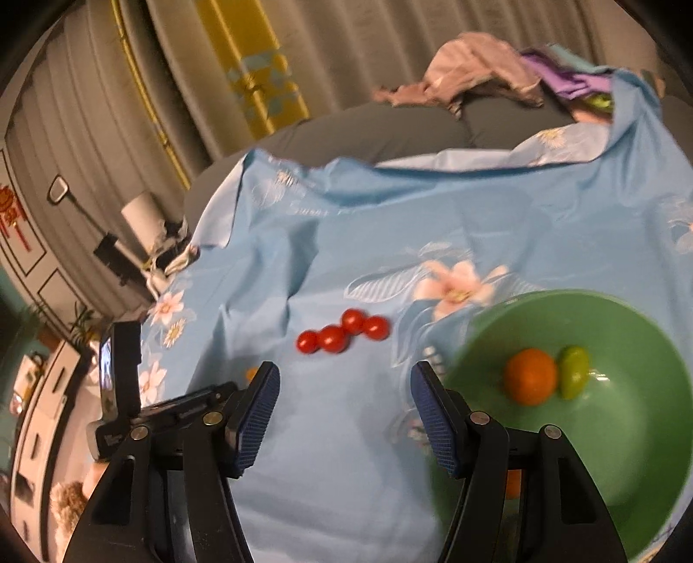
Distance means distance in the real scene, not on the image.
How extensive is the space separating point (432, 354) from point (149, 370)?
1.493 ft

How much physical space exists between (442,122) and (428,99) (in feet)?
0.220

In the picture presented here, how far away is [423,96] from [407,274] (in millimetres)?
448

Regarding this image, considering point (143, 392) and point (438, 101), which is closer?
point (143, 392)

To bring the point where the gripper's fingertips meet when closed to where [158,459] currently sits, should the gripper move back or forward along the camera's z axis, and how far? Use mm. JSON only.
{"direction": "back", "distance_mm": 75}

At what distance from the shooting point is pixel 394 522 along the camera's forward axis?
5.56 inches

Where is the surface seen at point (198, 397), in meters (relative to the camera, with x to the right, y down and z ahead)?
(-0.123, 0.084, 0.188)

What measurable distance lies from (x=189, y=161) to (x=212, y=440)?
46.81 inches

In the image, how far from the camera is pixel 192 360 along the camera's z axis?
0.355 metres

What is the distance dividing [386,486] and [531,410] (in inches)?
5.17

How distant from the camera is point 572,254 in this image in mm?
258

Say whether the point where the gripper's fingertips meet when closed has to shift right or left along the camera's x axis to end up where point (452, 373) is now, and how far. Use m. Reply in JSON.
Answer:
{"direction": "right", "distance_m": 0.063}

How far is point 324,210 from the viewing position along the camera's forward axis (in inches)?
22.00

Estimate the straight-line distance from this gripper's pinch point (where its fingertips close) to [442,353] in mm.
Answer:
114

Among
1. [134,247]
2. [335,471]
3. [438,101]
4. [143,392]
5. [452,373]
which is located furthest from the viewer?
[134,247]

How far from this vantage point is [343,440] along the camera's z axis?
0.212 metres

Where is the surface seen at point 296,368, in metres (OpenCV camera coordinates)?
(-0.055, 0.080, 0.291)

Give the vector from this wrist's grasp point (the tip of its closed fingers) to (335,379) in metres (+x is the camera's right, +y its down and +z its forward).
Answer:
(-0.011, 0.047, 0.136)

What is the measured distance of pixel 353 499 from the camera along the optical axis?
16.7 cm

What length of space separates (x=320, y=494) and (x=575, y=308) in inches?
10.04

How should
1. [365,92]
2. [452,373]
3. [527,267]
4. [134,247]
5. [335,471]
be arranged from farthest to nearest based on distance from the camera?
[134,247]
[365,92]
[527,267]
[335,471]
[452,373]

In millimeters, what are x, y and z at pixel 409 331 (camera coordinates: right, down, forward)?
(63, 33, 255)

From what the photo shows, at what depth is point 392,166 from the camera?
46.9cm

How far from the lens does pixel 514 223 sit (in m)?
0.327

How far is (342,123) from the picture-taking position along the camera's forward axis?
1.665ft

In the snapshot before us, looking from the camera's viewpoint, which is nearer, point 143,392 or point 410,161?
point 143,392

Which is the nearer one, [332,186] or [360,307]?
[360,307]
